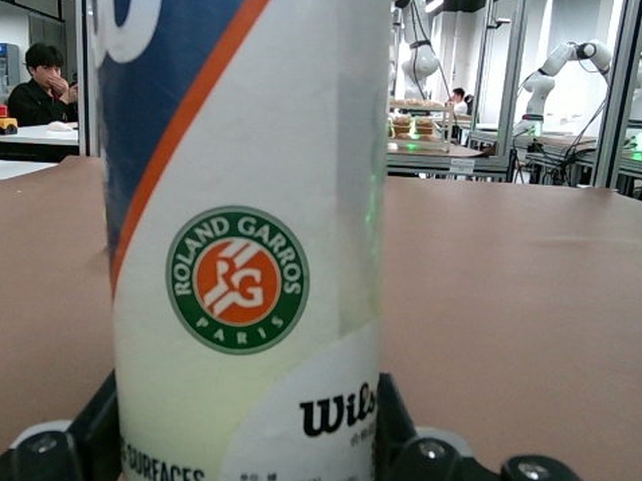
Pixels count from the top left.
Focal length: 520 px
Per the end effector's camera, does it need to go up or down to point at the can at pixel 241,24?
Aiming the end effector at the can at pixel 241,24 requires, in the camera image, a move up.
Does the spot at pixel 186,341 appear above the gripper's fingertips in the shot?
Yes.
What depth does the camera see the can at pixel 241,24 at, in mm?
The z-distance from the camera to the can at pixel 241,24 is 96 mm.
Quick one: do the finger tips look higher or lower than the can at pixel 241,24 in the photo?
The finger tips are lower in the photo.
